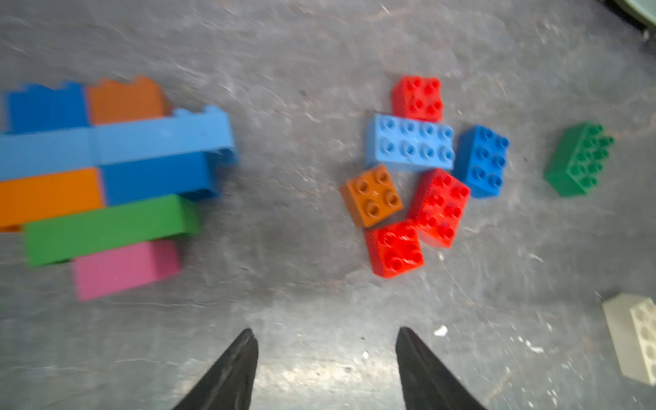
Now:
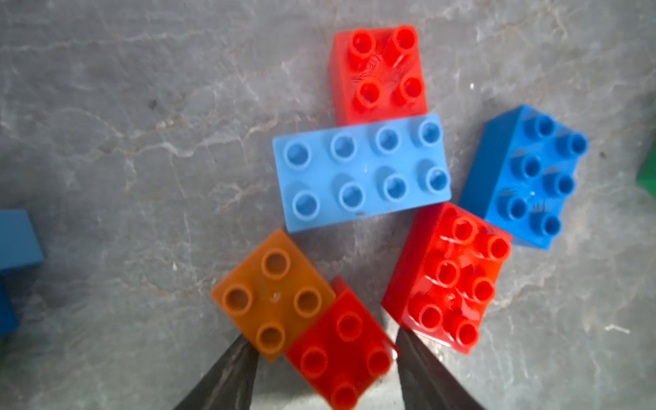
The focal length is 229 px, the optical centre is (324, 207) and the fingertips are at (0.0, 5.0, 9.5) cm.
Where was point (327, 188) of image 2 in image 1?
[399, 144]
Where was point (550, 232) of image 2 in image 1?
[498, 185]
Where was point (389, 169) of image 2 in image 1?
[426, 145]
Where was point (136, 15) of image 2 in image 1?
[299, 48]
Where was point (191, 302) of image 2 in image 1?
[312, 200]
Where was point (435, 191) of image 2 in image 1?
[447, 159]
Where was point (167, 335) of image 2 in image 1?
[298, 216]
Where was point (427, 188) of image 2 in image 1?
[443, 158]
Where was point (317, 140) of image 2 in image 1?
[398, 120]
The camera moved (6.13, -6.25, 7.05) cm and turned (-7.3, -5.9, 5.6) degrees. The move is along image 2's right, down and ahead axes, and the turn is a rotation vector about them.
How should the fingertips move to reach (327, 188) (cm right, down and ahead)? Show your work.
In image 1: (399, 144)
Lens distortion: small
Without the rotation = (399, 144) rotated by (7.3, 5.9, -5.6) degrees = (422, 99)
Disparity in x = 422 - 327 = 95 px
Pixels from centre = 422 - 324 = 98 px
Depth = (focal length * move right - pixels from centre * move ahead) / disparity = (229 * 6.13 - 98 * 7.05) / 95 = (1403.77 - 690.9) / 95 = 712.87 / 95 = 7.5 cm
Right of the camera = (x - centre x) * depth / focal length = (327 - 324) * 7.5 / 229 = 0.1 cm
Down from the camera = (y - centre y) * depth / focal length = (188 - 207) * 7.5 / 229 = -0.6 cm
From the fingertips = (right, down, depth) - fingertips = (0.1, -0.6, 7.5) - (0.0, 5.0, 9.5) = (0.1, -5.6, -2.0) cm
Would the fingertips close on that exact spot? no
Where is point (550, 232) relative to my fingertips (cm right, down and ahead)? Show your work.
In image 1: (498, 185)
Lens distortion: small
Without the rotation = (498, 185) rotated by (7.3, 5.9, -5.6) degrees = (539, 131)
Disparity in y = 131 - 232 = -101 px
Pixels from centre = 131 - 207 = -76 px
Depth = (focal length * move down - pixels from centre * move ahead) / disparity = (229 * (-6.25) - (-76) * 7.05) / (-101) = (-1431.25 - (-535.8)) / (-101) = -895.45 / (-101) = 8.9 cm
Right of the camera = (x - centre x) * depth / focal length = (550 - 324) * 8.9 / 229 = 8.8 cm
Down from the camera = (y - centre y) * depth / focal length = (232 - 207) * 8.9 / 229 = 1.0 cm
From the fingertips = (right, down, depth) - fingertips = (8.8, 1.0, 8.9) - (0.0, 5.0, 9.5) = (8.8, -4.0, -0.6) cm
Would the fingertips close on that exact spot? no
